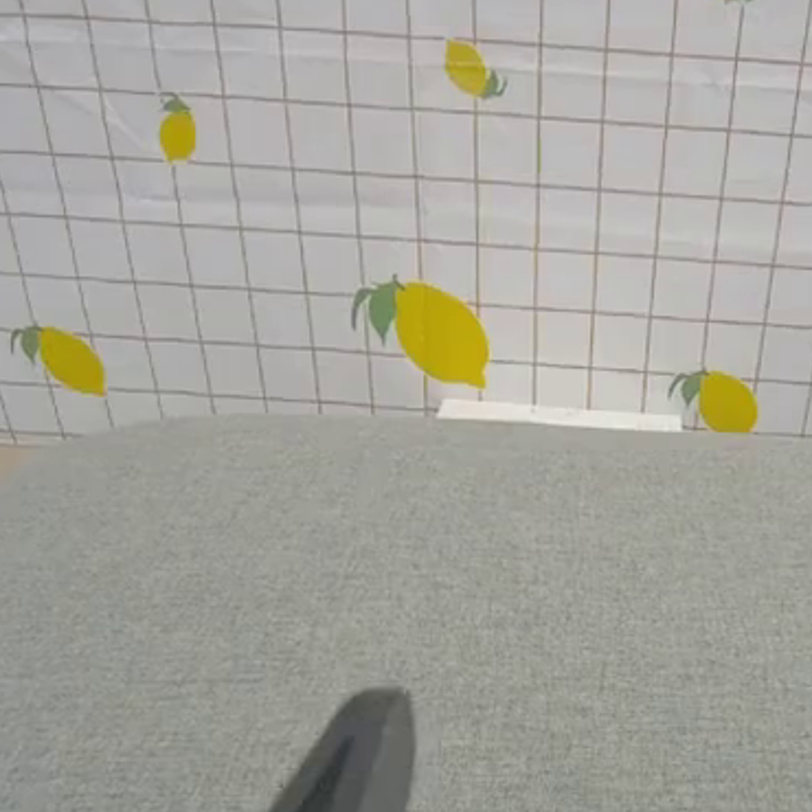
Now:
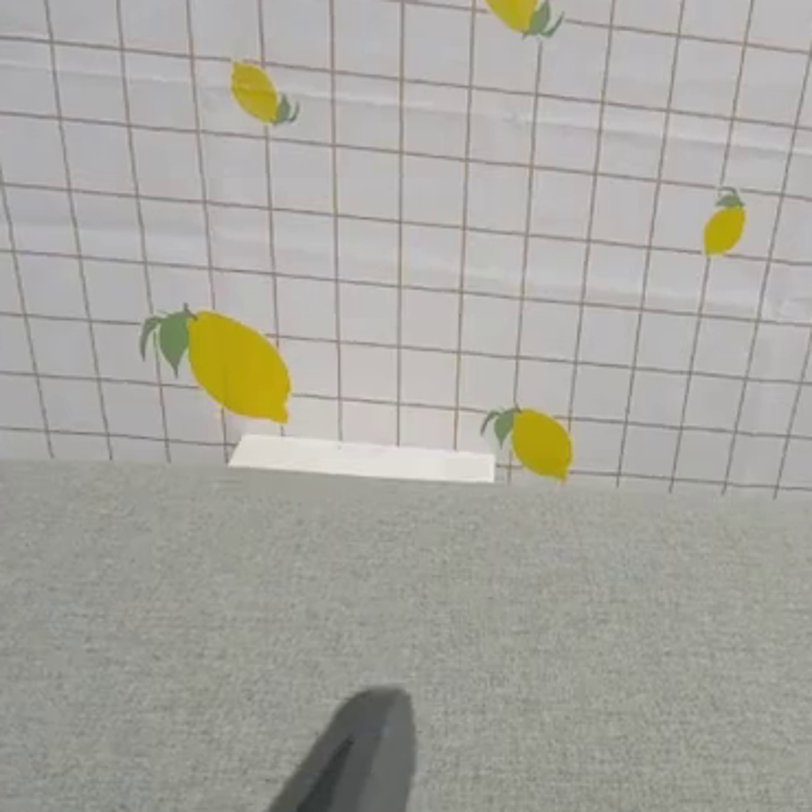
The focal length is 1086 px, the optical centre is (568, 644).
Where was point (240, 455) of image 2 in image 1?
[440, 419]
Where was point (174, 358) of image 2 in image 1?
[382, 327]
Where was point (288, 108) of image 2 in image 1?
[496, 82]
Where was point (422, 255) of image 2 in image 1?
[619, 222]
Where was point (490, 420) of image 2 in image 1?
[678, 382]
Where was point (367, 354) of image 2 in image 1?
[562, 320]
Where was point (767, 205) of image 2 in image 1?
out of view
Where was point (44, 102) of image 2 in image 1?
[272, 85]
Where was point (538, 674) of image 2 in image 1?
out of view
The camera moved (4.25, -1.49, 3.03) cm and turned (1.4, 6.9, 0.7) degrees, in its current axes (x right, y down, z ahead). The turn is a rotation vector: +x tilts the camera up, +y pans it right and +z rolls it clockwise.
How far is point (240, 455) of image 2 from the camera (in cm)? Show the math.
Same point in image 1: (440, 419)
Lens distortion: small
Corrected for the turn = (440, 419) rotated by (-1.4, -6.9, -0.7) degrees = (303, 444)
Disparity in x = 303 − 240 = 63 px
Pixels from centre = 303 − 568 = -265 px
Depth = (focal length × move right − pixels from centre × move ahead) / disparity = (1086 × 4.25 − (-265) × 3.03) / 63 = (4615.5 − (-802.95)) / 63 = 5418.45 / 63 = 86.0 cm
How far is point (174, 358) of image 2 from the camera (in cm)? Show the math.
Same point in image 1: (382, 327)
Lens distortion: small
Corrected for the turn = (382, 327) rotated by (-1.4, -6.9, -0.7) degrees = (242, 350)
Disparity in x = 242 − 174 = 68 px
Pixels from centre = 242 − 568 = -326 px
Depth = (focal length × move right − pixels from centre × move ahead) / disparity = (1086 × 4.25 − (-326) × 3.03) / 68 = (4615.5 − (-987.78)) / 68 = 5603.28 / 68 = 82.4 cm
